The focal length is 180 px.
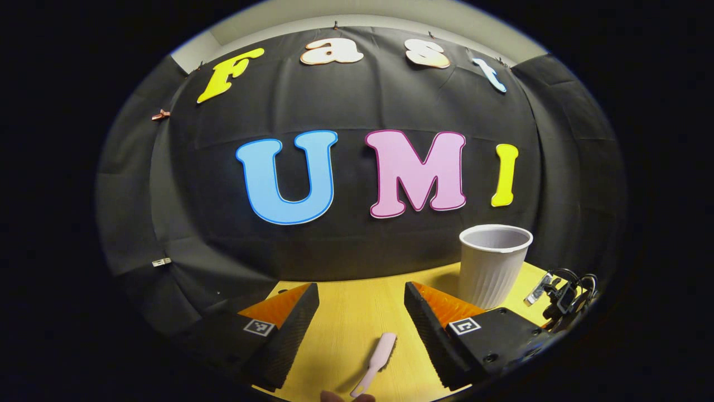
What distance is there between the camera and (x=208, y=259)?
0.526 meters

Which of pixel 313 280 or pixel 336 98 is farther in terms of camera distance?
pixel 313 280

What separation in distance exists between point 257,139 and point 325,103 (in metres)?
0.252

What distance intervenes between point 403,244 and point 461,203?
10.58 inches

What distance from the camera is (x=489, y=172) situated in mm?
548

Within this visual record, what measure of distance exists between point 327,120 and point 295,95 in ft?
0.538

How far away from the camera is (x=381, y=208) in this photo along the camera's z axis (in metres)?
0.555

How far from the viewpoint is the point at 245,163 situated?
0.482 meters

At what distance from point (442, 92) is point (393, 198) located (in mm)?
501

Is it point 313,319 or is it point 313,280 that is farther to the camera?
point 313,280

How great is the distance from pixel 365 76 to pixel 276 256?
2.585 ft

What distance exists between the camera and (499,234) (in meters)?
0.446

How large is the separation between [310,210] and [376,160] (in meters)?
0.267

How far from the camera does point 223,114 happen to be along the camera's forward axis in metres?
0.445

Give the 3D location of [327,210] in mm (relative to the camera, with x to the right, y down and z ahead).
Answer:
(-89, 20, 549)

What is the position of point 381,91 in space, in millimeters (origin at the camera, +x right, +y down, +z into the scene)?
(84, -422, 476)

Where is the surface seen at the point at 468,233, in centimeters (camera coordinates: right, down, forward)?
(34.9, 10.2, 46.9)

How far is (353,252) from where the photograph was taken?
1.955 feet

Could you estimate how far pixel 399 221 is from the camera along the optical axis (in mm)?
578

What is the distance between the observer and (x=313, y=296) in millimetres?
127
